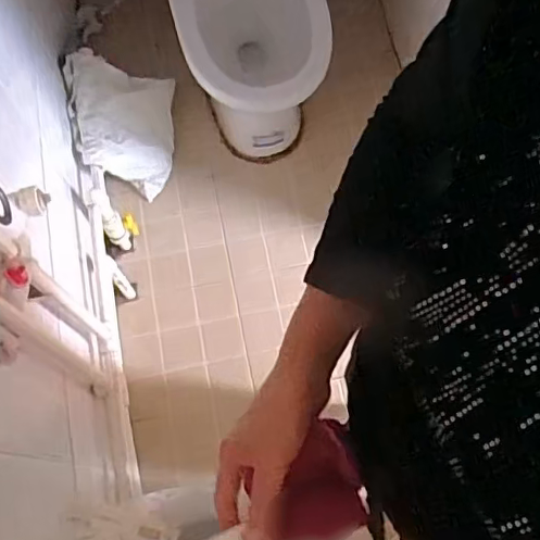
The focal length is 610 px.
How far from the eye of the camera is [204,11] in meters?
1.521

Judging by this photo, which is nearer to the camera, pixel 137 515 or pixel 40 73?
pixel 137 515

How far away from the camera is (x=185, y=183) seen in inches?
65.36

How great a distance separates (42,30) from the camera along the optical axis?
131.1 cm

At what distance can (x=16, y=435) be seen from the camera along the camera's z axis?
35.32 inches

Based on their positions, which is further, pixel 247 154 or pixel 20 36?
pixel 247 154

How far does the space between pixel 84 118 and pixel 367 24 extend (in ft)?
2.558

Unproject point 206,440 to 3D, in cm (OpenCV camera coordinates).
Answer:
(-15.1, 40.5, 147.8)

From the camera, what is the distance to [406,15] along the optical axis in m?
1.705

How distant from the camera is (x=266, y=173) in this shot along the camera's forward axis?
177.4 cm

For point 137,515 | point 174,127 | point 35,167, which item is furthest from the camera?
point 174,127

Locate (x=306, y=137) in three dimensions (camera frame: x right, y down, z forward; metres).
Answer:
(0.105, -0.385, 1.761)

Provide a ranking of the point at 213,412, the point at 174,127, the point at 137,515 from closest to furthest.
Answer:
the point at 137,515
the point at 213,412
the point at 174,127

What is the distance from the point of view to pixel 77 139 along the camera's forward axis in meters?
1.438

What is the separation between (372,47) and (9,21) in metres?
0.955

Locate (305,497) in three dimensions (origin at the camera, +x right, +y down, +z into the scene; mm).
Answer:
(28, 175, 480)

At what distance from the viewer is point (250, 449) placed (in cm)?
47.8

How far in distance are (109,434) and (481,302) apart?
1.045 metres

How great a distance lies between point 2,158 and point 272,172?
810 millimetres

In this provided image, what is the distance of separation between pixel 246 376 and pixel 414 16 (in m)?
1.117

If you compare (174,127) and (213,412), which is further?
(174,127)

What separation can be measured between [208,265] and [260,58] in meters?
0.626

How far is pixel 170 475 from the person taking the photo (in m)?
1.427
